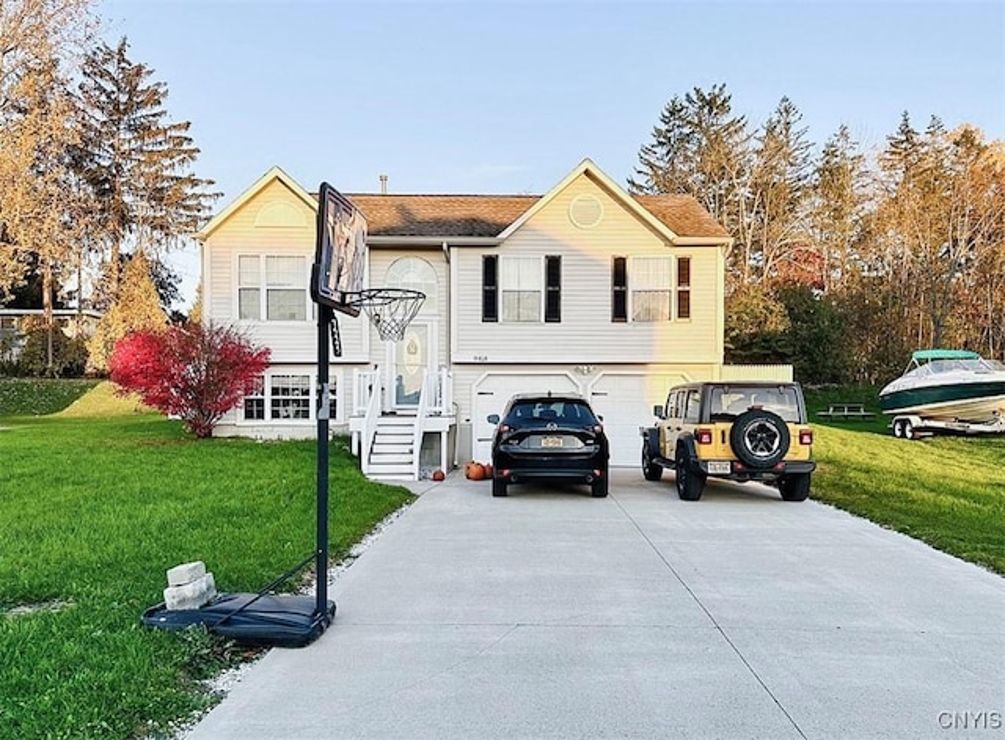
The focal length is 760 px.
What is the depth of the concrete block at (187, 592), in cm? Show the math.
Edge pixels: (164, 604), (215, 585)
Actual size ≈ 37.1 cm
Size in the image = √((215 - 164)² + (604 - 585)²) = 54 px
Distance = focal length · actual size / size in the image = 760 · 37.1 / 54 = 522.1 cm
